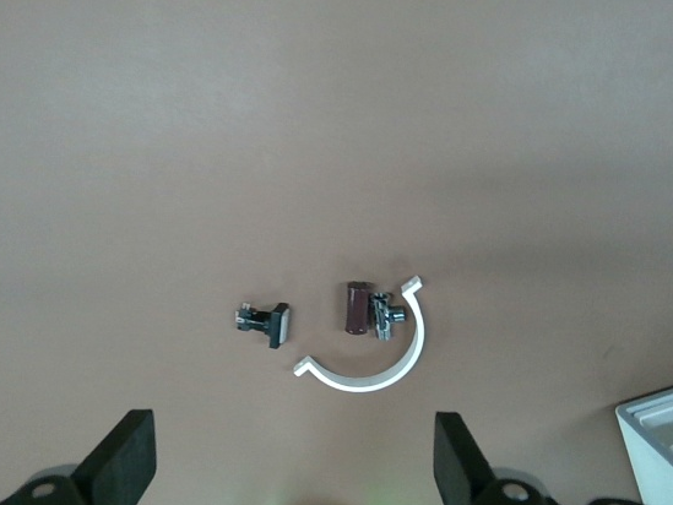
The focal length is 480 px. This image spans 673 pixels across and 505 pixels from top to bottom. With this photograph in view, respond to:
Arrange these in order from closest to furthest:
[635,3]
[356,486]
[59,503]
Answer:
[59,503]
[635,3]
[356,486]

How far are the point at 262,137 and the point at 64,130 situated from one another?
0.775 ft

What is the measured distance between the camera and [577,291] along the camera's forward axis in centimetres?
59.6

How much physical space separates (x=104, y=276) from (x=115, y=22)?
300mm

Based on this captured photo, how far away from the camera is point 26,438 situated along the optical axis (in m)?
0.659

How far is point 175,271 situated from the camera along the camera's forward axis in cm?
59.4

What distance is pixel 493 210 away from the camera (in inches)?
22.48

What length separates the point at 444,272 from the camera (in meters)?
0.591

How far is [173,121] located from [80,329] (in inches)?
11.89

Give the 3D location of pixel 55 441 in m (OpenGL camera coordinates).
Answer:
(-0.402, -0.271, -0.660)

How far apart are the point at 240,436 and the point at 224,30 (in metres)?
0.521

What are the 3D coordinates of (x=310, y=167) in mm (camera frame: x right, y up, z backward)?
(-31, 100, -560)

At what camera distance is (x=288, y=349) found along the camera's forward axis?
0.620 meters

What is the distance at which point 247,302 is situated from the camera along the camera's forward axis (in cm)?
60.4

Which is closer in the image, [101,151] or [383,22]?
[383,22]

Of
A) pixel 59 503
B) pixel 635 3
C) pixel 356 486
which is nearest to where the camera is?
pixel 59 503

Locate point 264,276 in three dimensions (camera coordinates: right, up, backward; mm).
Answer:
(-91, -30, -595)

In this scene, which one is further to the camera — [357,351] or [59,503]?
[357,351]

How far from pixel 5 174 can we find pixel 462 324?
0.596 meters

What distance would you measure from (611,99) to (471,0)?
0.192 m

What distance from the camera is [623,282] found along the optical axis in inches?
23.34

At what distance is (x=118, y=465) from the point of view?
4.88 inches

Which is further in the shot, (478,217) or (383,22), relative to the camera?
(478,217)
